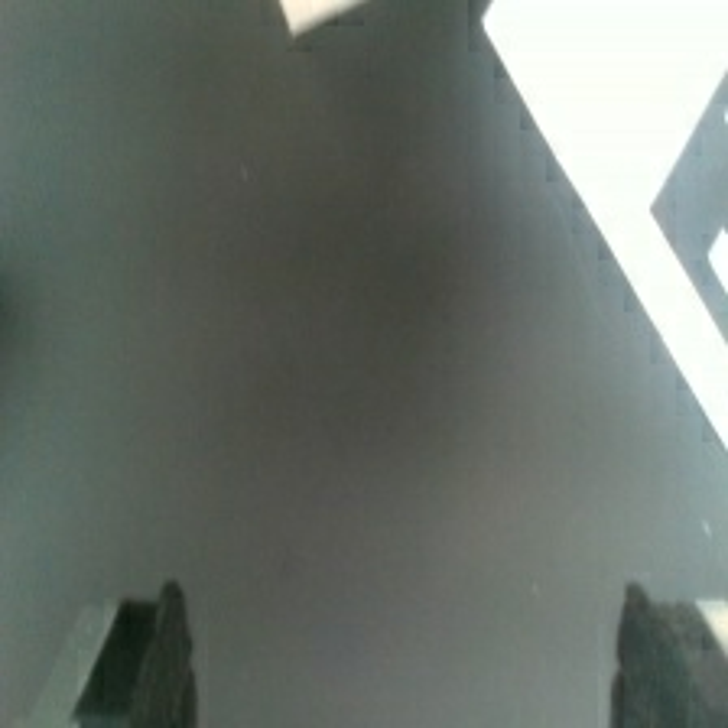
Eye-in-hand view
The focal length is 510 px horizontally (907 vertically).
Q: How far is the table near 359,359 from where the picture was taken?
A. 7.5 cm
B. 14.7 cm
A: B
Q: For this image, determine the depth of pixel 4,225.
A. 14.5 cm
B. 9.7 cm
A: A
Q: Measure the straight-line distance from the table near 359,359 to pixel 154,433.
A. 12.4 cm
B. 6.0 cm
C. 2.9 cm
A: B
